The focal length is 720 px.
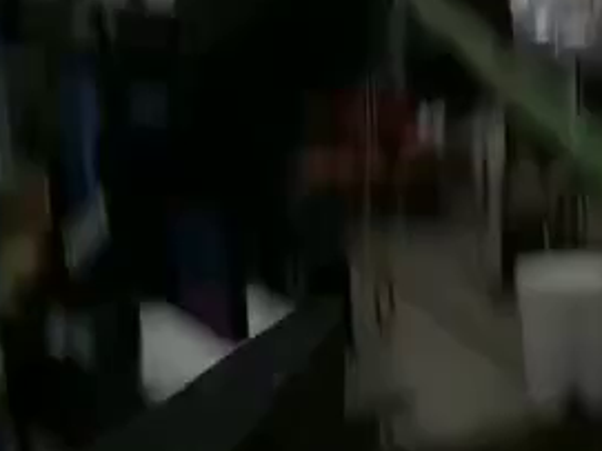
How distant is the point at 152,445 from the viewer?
6.6cm

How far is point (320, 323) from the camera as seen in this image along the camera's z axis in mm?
94

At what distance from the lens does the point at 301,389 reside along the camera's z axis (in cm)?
8.0

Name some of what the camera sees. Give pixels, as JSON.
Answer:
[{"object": "green stem", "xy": [596, 169]}]

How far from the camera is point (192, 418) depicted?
2.75 inches
